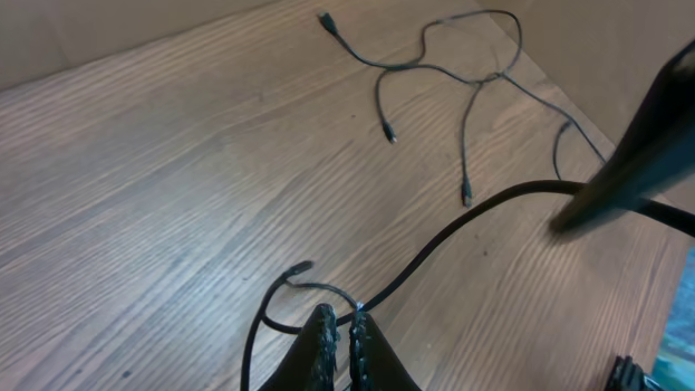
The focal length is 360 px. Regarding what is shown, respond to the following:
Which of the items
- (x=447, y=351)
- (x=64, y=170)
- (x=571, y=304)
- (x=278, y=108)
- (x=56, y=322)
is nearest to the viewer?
(x=56, y=322)

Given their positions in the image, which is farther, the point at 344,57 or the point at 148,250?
the point at 344,57

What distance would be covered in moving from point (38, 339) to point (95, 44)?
31.7 cm

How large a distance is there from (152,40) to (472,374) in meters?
0.582

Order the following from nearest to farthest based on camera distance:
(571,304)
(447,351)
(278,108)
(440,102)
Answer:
(447,351) → (278,108) → (571,304) → (440,102)

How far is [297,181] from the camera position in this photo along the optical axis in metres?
0.459

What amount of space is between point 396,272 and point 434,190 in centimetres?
14.3

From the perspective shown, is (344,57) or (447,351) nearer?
(447,351)

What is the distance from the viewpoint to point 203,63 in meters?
0.481

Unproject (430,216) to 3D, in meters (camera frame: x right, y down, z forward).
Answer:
(0.116, 0.029, 0.508)

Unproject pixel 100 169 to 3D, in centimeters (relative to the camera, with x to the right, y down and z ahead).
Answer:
(-26.3, -2.8, 38.4)

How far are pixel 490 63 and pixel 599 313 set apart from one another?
0.478 metres

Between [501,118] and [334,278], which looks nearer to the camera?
[334,278]

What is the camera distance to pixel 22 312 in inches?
12.41

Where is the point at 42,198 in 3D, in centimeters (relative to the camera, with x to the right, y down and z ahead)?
(-30.1, 0.3, 35.5)

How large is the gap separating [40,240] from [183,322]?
6.05 inches

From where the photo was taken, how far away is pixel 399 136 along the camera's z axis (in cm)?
54.8

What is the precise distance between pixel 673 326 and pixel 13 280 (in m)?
1.272

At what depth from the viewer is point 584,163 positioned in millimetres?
682

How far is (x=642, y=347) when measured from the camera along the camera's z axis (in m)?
0.545

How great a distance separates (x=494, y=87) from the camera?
26.73 inches

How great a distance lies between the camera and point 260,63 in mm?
515

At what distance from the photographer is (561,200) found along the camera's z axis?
61.7cm
